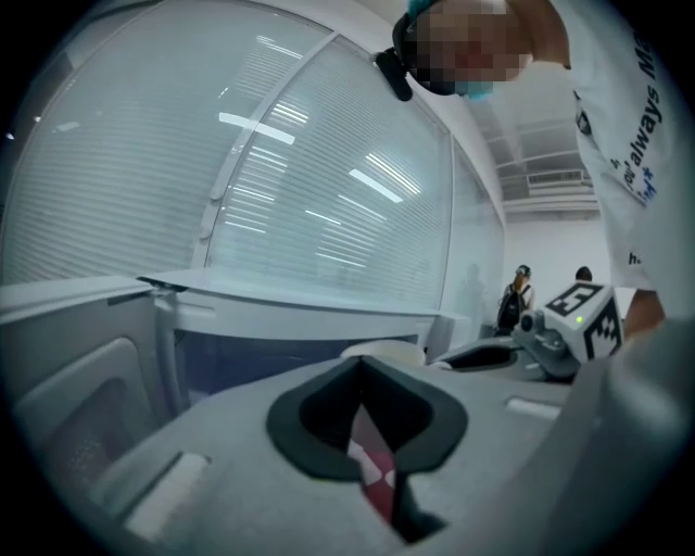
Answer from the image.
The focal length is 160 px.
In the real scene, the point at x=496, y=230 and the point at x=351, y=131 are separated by 248.8 centimetres, point to point.
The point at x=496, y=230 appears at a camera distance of 185.4 centimetres.
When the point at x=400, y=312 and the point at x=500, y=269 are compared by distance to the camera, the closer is the point at x=400, y=312.
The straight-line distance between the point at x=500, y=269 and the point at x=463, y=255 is 170.3 centimetres.
